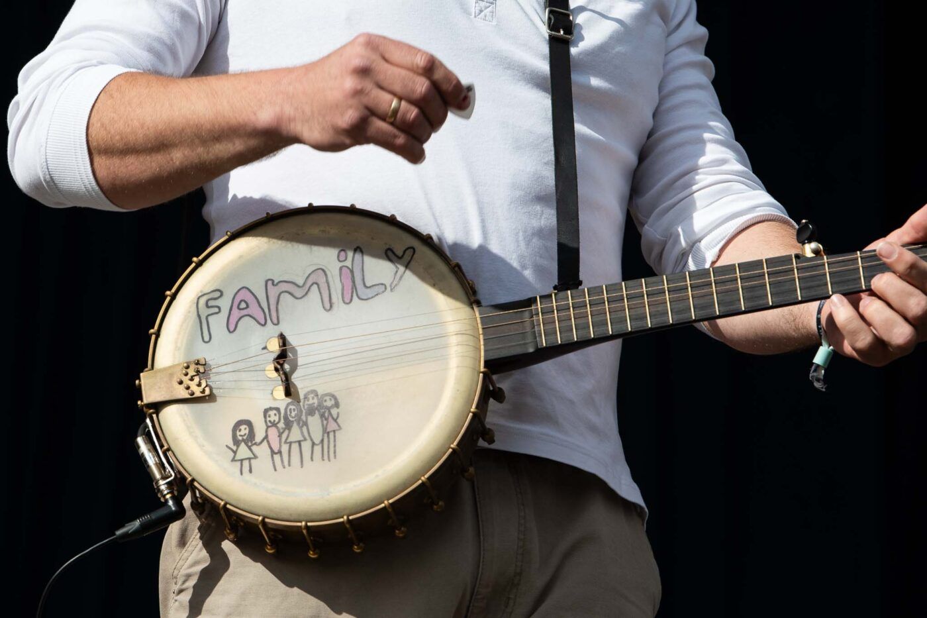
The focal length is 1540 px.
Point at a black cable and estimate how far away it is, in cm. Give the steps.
Location: (65, 567)
Opposite edges: (35, 613), (115, 534)
Span in the image = sqrt((115 - 35)^2 + (613 - 534)^2) = 112 px
Real span ≈ 9.9 cm
Distance = focal length * real span / span in the image = 1540 * 9.9 / 112 = 136.1 cm
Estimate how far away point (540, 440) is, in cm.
133.8
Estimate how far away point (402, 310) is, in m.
1.31
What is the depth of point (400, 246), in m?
1.32
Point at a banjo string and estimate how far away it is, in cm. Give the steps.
Location: (528, 319)
Opposite edges: (222, 363), (917, 252)
Span in the image = sqrt((917 - 222)^2 + (363 - 252)^2) = 704 px
Real span ≈ 59.6 cm
Distance = focal length * real span / span in the image = 1540 * 59.6 / 704 = 130.4 cm
